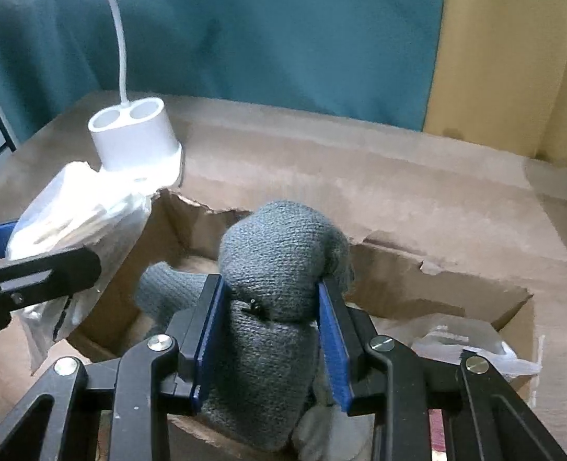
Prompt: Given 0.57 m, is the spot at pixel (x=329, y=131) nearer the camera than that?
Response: Yes

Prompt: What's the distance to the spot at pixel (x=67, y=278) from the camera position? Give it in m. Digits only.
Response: 0.103

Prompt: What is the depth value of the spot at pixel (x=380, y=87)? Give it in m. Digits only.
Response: 0.346

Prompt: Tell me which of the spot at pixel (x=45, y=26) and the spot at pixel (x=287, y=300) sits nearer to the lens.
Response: spot at pixel (x=287, y=300)

